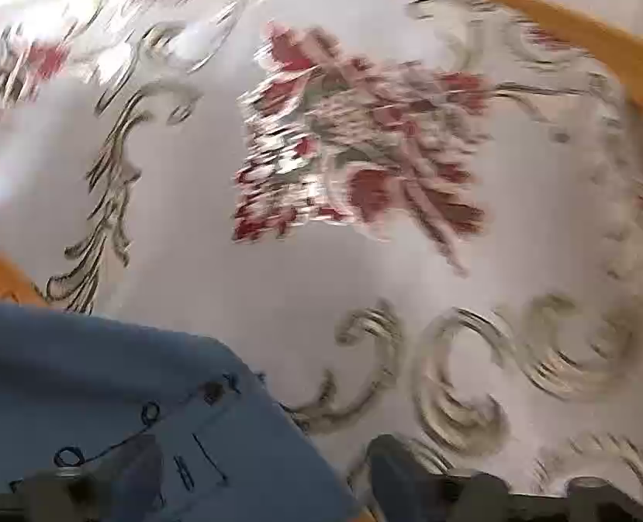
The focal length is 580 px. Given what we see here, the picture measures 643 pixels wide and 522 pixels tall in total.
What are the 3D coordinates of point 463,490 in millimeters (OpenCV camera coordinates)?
(24, 37, 88)

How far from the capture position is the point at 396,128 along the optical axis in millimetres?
286

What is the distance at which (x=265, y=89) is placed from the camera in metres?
0.287

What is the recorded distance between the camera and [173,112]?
28.7cm

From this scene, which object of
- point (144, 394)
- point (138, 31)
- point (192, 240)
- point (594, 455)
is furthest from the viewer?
point (138, 31)

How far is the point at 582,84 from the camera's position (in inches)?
12.65

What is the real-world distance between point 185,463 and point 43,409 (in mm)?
62

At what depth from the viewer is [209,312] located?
0.776 ft

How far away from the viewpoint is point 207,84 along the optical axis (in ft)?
0.966

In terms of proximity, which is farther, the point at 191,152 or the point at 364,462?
the point at 191,152

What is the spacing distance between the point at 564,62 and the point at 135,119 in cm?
26.5

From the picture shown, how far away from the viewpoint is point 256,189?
0.840 ft

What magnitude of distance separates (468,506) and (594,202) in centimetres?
21.3

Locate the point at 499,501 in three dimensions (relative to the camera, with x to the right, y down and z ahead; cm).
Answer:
(2.9, 3.7, 8.3)

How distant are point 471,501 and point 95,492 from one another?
6.0cm

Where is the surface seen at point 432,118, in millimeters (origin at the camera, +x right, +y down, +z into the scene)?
(61, -78, 307)

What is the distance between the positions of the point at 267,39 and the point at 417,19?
0.390 feet

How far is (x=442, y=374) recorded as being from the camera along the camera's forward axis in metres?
0.196

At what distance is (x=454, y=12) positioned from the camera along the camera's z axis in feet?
1.241

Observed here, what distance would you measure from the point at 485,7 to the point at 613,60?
11.3cm

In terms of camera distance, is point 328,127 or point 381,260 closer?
point 381,260

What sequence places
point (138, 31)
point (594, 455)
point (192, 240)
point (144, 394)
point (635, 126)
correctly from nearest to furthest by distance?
1. point (594, 455)
2. point (144, 394)
3. point (192, 240)
4. point (138, 31)
5. point (635, 126)
